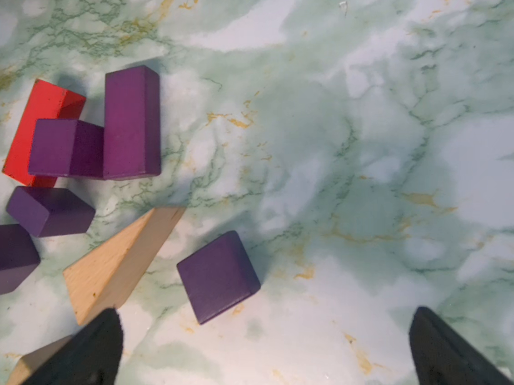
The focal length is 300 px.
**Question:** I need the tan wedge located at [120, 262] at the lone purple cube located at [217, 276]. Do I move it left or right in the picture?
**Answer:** Right

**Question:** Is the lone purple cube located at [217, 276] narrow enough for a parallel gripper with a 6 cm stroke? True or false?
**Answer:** True

